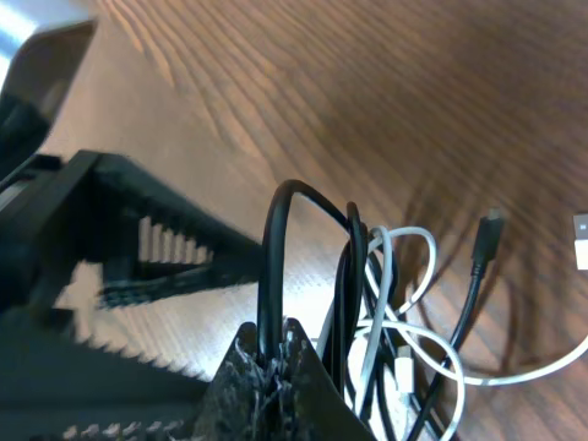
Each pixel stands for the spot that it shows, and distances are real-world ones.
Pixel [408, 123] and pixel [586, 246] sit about 4.3 inches from each other.
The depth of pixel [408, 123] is 9.5 inches.
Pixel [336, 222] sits 10.1 inches from the camera.
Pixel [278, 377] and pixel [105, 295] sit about 5.0 inches from each other.
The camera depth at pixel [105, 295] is 6.6 inches.
